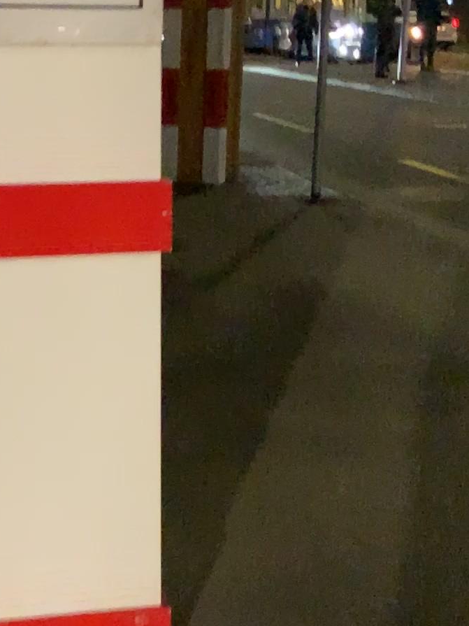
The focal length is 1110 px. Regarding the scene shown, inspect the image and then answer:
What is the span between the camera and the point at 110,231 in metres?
2.23

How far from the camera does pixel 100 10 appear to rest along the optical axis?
2117 mm

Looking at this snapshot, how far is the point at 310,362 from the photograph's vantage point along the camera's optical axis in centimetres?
466

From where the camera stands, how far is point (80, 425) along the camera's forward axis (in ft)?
7.61

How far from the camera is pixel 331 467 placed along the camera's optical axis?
3677mm

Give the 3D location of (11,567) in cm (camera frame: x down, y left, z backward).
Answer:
(55, 49, -238)

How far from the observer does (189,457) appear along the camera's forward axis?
3.68m

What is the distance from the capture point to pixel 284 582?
9.55 ft

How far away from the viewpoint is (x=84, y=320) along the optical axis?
89.0 inches

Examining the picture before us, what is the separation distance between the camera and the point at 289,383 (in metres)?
4.42
